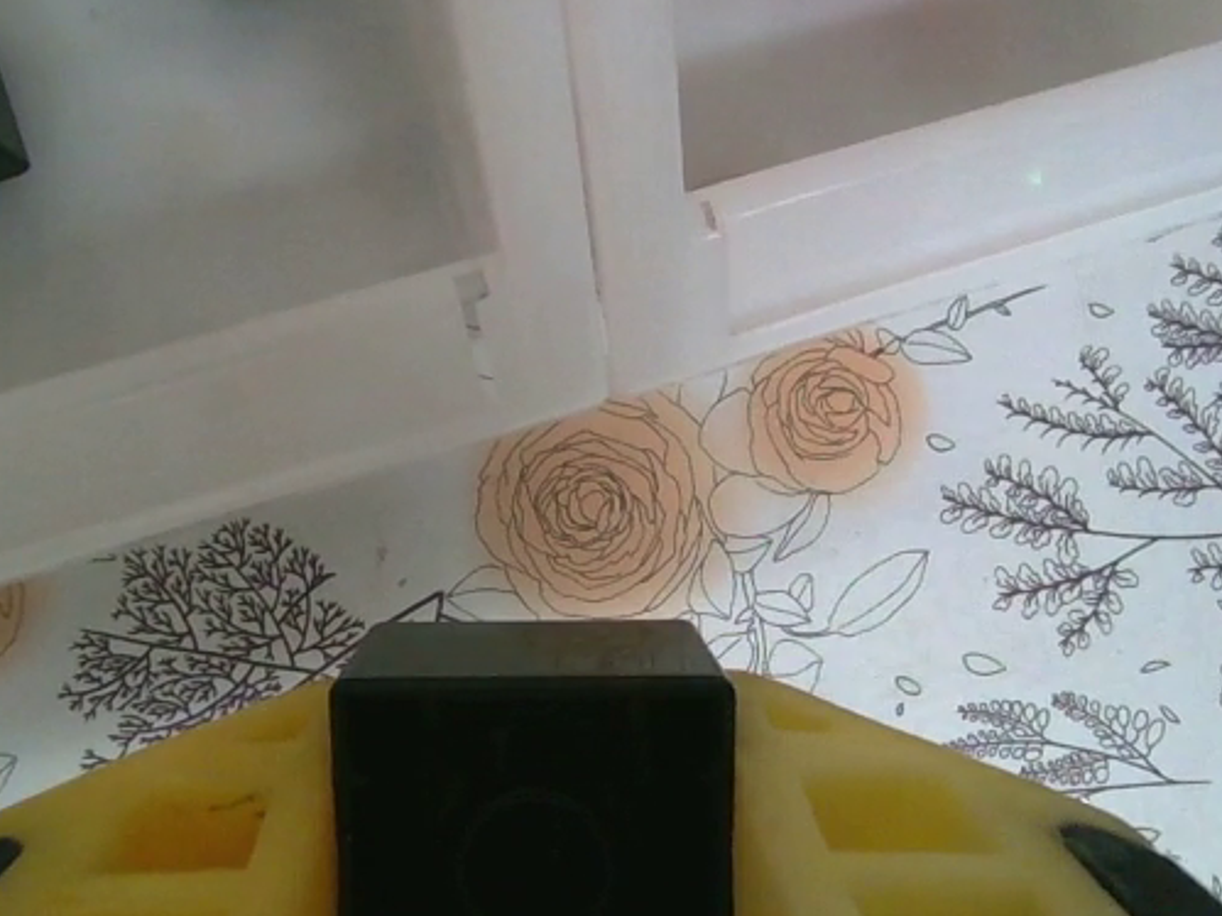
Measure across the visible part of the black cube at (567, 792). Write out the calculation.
Actual size ≈ 3.0 cm
Edge pixels: (334, 792), (733, 792)
Apparent size = 733 − 334 = 399 px
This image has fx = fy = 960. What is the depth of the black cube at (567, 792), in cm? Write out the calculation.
Depth = focal length × actual size ÷ apparent size = 960 × 3.0 ÷ 399 = 7.2 cm
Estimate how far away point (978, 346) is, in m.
0.163
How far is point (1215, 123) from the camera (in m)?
0.126
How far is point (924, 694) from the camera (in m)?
0.156
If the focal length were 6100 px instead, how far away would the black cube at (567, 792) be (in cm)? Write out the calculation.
Depth = focal length × actual size ÷ apparent size = 6100 × 3.0 ÷ 399 = 45.9 cm
